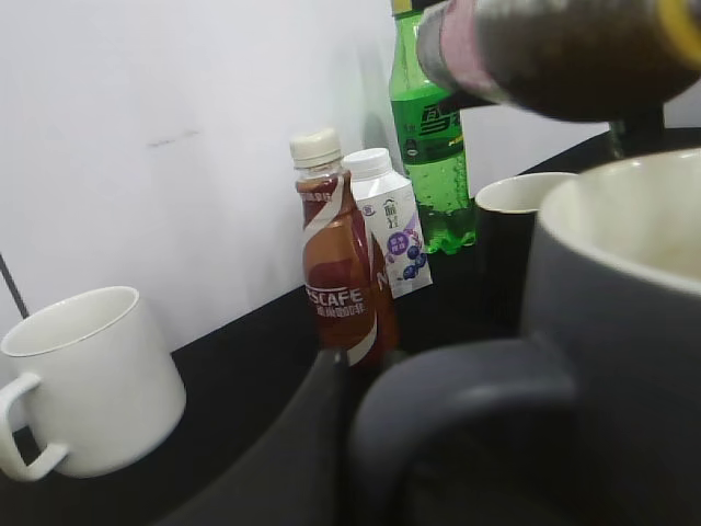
> Which one is less deep in the scene, point (299, 144) or the small white carton located at (389, 225)?
point (299, 144)
> Distance of the green soda bottle located at (427, 153) from the lens? Round it.
around 47 centimetres
> Which is nearest the camera out of point (77, 224) and point (409, 160)?
point (77, 224)
> What's the distance to point (146, 162) from the camera position? Round it.
around 41 centimetres
